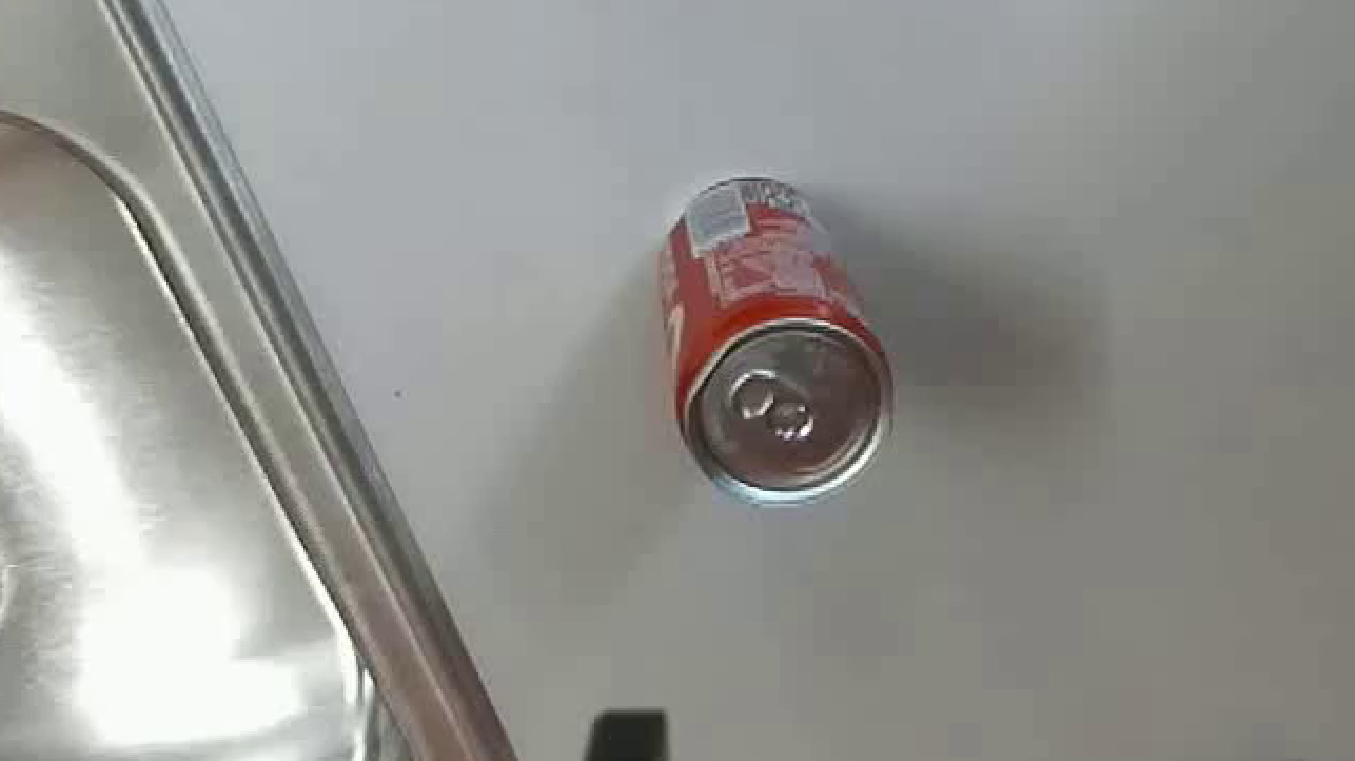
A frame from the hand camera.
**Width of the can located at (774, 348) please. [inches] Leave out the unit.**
2.0

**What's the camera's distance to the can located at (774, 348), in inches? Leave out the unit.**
15.1

